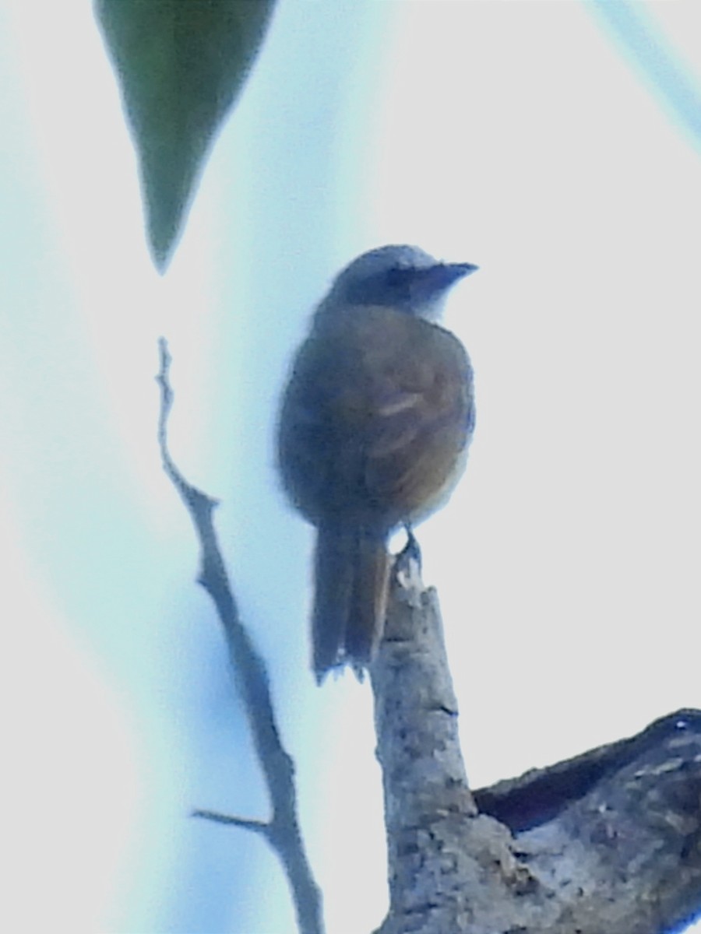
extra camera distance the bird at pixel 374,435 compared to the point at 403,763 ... 28.2 cm.
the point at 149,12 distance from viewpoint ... 34.3 cm.
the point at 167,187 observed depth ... 34.0 cm.
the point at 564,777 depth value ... 45.4 cm.
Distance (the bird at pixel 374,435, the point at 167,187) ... 40.4 cm.
